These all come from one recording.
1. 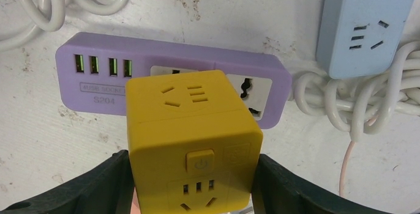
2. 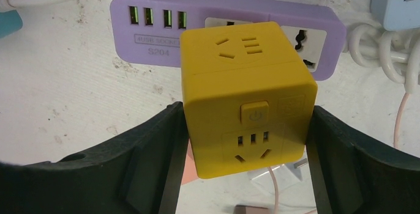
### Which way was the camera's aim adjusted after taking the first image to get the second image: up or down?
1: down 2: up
1

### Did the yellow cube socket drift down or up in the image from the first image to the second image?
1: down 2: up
2

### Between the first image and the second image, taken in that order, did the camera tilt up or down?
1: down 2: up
1

